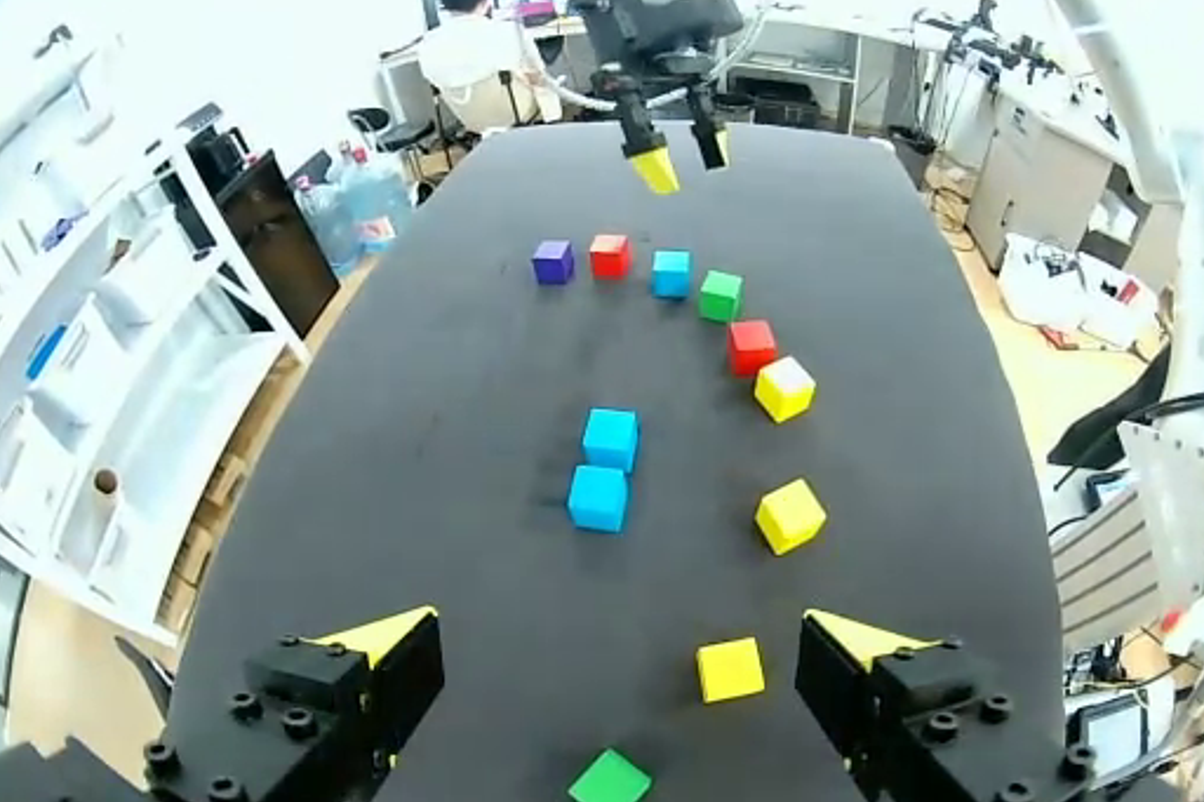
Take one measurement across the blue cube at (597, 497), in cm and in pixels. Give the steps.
True size: about 3.9 cm
Edges: (593, 530), (601, 470)
Apparent size = sqrt((601 - 593)^2 + (530 - 470)^2) = 61 px
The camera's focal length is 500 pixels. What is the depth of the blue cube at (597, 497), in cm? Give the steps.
Distance from the camera = focal length * true size / apparent size = 500 * 3.9 / 61 = 32.0 cm
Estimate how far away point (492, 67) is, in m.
1.506
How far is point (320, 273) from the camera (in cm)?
169.3
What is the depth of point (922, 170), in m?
1.820
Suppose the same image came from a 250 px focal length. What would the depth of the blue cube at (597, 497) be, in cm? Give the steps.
Distance from the camera = focal length * true size / apparent size = 250 * 3.9 / 61 = 16.0 cm
